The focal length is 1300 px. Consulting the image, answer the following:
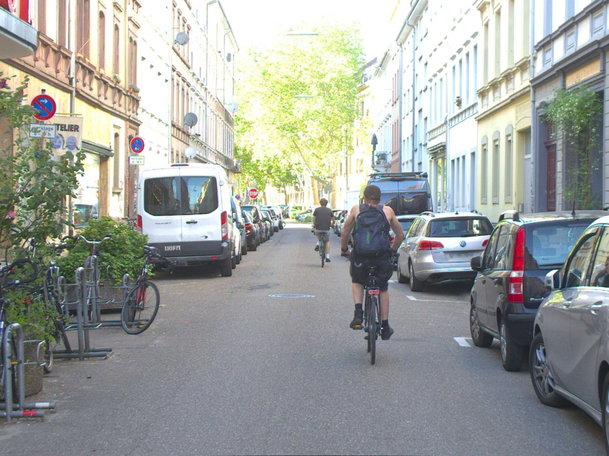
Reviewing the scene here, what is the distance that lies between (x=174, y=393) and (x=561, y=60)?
73.0 ft

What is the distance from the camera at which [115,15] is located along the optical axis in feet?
130

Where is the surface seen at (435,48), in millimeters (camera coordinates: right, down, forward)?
(6433, -8824, 64182)

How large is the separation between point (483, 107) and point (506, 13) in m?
6.34

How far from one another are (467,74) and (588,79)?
75.8 ft

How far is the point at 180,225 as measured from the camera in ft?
92.2

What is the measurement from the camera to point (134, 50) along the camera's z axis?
142 ft

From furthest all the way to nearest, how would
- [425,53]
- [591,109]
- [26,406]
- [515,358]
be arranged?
[425,53] > [591,109] > [515,358] > [26,406]

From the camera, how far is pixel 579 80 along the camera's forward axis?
28.8 metres

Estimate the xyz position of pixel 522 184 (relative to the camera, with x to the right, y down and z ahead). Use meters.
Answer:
(6.29, -1.23, 37.60)

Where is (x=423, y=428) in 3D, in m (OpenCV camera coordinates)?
(0.84, 1.41, 9.20)

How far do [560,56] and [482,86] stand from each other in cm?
1501

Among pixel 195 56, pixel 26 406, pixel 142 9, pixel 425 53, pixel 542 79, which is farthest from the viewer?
pixel 425 53

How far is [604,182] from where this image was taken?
26.2 meters

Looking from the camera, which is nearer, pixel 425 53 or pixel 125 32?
pixel 125 32

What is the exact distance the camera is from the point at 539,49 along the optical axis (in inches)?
1374

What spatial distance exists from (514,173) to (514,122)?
1491mm

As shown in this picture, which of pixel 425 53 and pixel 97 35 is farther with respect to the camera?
pixel 425 53

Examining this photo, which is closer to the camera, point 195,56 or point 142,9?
point 142,9

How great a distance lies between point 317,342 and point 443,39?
47541 mm

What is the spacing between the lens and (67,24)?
31.7 metres

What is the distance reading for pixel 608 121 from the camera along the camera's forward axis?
26.1 m

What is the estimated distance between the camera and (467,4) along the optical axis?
51.8 metres
